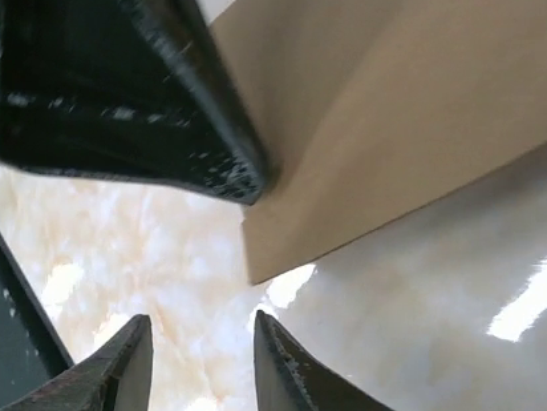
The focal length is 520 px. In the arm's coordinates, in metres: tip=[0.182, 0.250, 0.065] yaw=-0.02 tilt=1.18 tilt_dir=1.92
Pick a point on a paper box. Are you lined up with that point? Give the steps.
Paper box: at (429, 107)
Spot straight below the gripper: (306, 331)
Offset right in the picture: about 0.059 m
Offset up in the picture: about 0.057 m
Picture right, in the arm's axes = (cos(yaw), sin(yaw)) = (cos(-0.02), sin(-0.02)) = (1.000, -0.020)
Picture up, in the arm's axes = (-sin(yaw), cos(yaw)) = (0.020, 1.000)
Move = offset right * picture right + offset up * picture up = 0.059 * (1.000, -0.020) + 0.057 * (0.020, 1.000) = (0.060, 0.056) m
New position = tip + move = (0.182, 0.250) + (0.060, 0.056) = (0.242, 0.306) m
Length of the move = sqrt(0.060^2 + 0.056^2) = 0.082 m
Lined up (within 0.02 m)? 0.082 >= 0.02, so no
